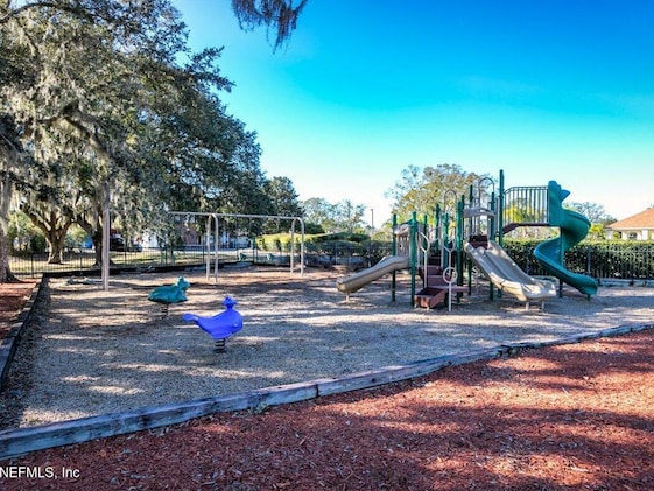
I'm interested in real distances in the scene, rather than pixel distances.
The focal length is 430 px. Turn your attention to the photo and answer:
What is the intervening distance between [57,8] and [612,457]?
12.4 metres

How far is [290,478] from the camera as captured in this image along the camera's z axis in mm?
2340

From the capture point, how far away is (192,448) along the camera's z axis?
2.66 metres

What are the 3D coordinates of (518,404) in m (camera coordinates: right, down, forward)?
(1.50, 1.25, 3.42)

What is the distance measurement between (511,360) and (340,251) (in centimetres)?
1585

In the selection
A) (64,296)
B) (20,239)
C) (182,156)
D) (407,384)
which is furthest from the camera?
(20,239)

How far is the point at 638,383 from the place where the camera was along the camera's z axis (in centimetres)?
396

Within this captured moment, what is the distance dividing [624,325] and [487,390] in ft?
13.8

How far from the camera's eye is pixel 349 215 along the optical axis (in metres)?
60.7

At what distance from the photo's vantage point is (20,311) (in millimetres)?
7371

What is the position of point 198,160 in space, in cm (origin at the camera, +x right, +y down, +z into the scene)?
(-589, -391, 1988)

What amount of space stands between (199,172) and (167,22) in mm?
9982

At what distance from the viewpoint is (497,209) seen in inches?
424

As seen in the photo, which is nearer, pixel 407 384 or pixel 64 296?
pixel 407 384

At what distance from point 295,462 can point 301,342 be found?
10.3ft

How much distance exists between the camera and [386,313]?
26.3 feet

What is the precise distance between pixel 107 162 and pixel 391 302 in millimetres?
7481

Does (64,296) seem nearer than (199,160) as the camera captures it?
Yes

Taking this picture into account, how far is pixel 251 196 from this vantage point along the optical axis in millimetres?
21912

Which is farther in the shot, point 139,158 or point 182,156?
point 182,156

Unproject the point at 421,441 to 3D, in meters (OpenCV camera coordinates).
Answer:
(0.60, 1.25, 2.77)

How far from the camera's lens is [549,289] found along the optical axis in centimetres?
804

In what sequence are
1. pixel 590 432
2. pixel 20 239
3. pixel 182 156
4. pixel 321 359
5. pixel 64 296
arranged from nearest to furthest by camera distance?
pixel 590 432, pixel 321 359, pixel 64 296, pixel 182 156, pixel 20 239
